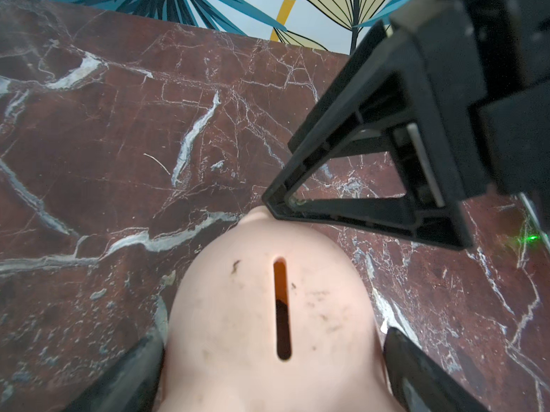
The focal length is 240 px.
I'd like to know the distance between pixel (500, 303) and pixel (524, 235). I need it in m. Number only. 0.092
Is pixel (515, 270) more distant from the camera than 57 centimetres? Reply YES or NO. NO.
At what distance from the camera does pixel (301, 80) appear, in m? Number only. 0.316
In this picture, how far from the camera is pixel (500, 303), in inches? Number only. 8.4
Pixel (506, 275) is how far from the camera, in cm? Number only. 22.7
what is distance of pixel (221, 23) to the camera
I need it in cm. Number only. 38.9
